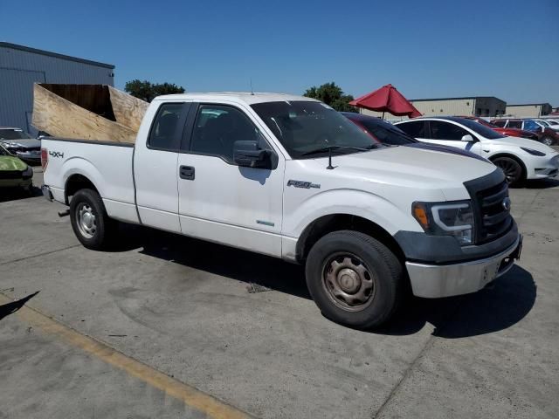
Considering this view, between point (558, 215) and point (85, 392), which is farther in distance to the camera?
point (558, 215)

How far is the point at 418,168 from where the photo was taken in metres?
3.71

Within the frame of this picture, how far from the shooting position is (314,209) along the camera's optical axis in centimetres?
386

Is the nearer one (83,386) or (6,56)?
(83,386)

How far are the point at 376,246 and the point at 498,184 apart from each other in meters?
1.21

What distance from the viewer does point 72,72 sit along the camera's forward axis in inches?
1253

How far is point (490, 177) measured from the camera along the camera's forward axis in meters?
3.81

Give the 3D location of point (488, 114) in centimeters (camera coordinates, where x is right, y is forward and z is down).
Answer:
(3498, 7775, -1585)

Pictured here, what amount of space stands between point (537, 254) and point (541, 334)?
93.4 inches

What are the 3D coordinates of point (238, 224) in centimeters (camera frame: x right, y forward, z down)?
(-38, 437, 14)

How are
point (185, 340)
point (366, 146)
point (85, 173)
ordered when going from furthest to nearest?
1. point (85, 173)
2. point (366, 146)
3. point (185, 340)

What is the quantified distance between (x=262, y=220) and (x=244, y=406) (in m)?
1.73

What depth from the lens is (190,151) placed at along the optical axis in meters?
4.69

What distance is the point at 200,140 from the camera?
15.4 ft

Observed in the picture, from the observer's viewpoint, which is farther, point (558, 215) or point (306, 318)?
point (558, 215)

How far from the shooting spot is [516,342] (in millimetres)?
3652

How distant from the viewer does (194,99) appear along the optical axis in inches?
190

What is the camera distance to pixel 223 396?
9.81ft

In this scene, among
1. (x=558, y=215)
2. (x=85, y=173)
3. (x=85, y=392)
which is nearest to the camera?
(x=85, y=392)

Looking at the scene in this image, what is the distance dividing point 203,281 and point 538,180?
34.1ft

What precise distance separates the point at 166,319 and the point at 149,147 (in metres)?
1.91

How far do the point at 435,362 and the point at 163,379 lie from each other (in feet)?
6.36

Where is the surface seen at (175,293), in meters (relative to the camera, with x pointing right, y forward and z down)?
(-1.04, 4.69, 0.85)
